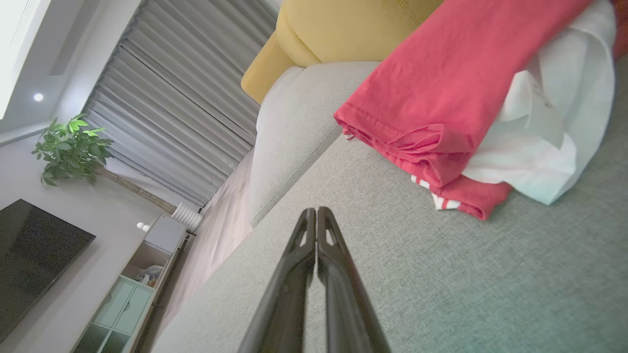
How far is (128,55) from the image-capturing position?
2883 millimetres

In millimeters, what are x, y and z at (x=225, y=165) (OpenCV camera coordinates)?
(-1367, -471, 3734)

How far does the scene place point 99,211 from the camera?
2627 mm

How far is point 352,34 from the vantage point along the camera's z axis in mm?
661

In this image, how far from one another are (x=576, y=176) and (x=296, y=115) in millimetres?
698

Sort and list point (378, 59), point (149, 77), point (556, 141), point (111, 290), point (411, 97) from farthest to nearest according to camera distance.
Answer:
point (149, 77) → point (111, 290) → point (378, 59) → point (411, 97) → point (556, 141)

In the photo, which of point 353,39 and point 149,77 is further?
point 149,77

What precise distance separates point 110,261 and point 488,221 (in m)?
3.120

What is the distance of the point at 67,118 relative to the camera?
2991mm

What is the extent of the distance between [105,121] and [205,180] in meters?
1.466

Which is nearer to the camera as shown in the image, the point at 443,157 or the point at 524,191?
the point at 524,191

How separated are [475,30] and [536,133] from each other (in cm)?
9.8

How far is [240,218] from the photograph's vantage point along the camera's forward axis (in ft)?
6.424

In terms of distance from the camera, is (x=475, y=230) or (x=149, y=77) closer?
(x=475, y=230)

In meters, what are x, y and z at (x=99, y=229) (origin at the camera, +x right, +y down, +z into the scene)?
(-2.254, 0.348, 2.474)

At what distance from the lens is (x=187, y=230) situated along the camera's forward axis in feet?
9.630

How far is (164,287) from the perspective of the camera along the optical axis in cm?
276.4

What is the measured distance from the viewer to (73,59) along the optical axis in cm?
272.1

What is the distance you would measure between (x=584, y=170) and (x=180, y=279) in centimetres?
279.0

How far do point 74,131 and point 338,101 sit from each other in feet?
11.173

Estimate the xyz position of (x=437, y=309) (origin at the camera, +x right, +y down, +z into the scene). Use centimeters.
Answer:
(6.9, 6.3, 13.5)

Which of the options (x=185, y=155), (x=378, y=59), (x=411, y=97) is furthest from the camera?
(x=185, y=155)

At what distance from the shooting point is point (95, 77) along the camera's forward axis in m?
2.869
